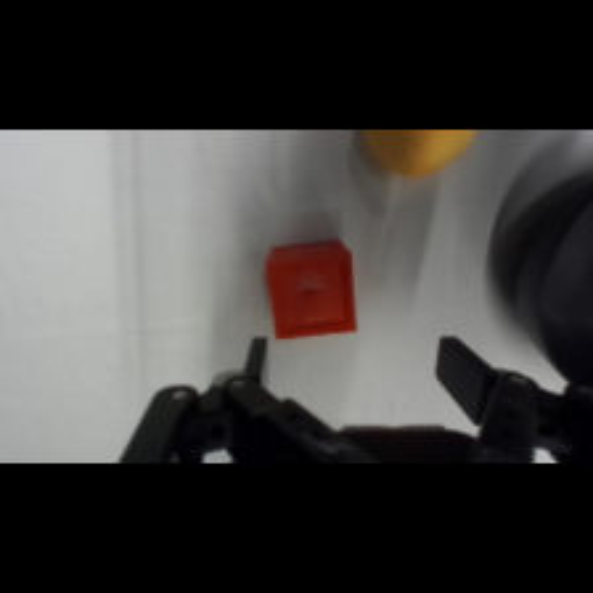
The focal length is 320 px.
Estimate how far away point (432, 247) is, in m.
0.247
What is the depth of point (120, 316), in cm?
26.5
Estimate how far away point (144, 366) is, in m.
0.280
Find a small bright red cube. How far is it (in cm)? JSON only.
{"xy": [311, 287], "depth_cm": 20.4}
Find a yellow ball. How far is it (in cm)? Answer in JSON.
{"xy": [409, 152], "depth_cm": 18.4}
